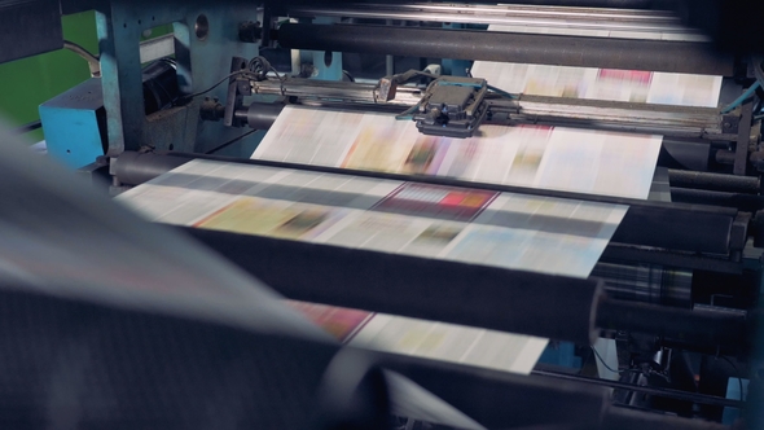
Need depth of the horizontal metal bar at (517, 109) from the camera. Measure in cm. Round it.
Roughly 268 centimetres from the viewpoint.
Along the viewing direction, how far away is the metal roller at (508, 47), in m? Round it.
Depth: 2.89 metres.
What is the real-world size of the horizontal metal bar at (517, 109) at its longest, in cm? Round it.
Roughly 97 centimetres.
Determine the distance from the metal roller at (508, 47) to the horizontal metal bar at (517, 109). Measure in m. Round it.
They're about 0.25 metres apart.
